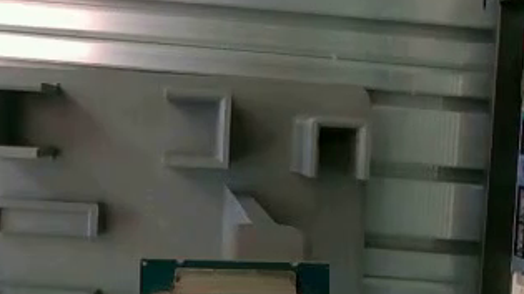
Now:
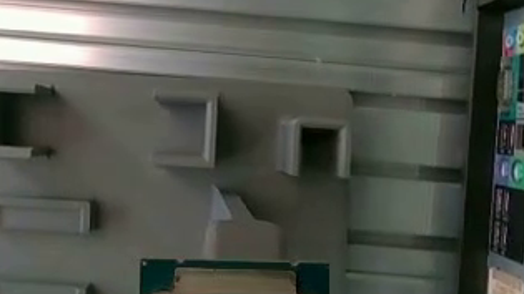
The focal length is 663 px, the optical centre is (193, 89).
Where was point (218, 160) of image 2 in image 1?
[232, 160]
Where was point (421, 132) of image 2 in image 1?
[441, 131]
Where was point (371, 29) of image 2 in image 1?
[389, 24]
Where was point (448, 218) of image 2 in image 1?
[469, 221]
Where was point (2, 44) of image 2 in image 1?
[6, 40]
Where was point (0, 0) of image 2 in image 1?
out of view
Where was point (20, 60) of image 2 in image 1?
[25, 57]
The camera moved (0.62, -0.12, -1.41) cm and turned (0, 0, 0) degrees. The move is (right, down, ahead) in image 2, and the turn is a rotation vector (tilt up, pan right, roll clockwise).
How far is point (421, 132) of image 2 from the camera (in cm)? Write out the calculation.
In image 1: (441, 131)
Lens distortion: small
Without the rotation = (441, 131) rotated by (0, 0, 0) degrees = (441, 131)
Shift in x = 441 − 421 = 20 px
Pixels from centre = 441 − 193 = 248 px
Depth = (focal length × move right − pixels from centre × move ahead) / shift = (663 × 0.62 − 248 × (-1.41)) / 20 = (411.06 − (-349.68)) / 20 = 760.74 / 20 = 38.0 cm
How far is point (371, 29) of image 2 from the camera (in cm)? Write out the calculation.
In image 1: (389, 24)
Lens distortion: small
Without the rotation = (389, 24) rotated by (0, 0, 0) degrees = (389, 24)
Shift in x = 389 − 371 = 18 px
Pixels from centre = 389 − 193 = 196 px
Depth = (focal length × move right − pixels from centre × move ahead) / shift = (663 × 0.62 − 196 × (-1.41)) / 18 = (411.06 − (-276.36)) / 18 = 687.42 / 18 = 38.2 cm
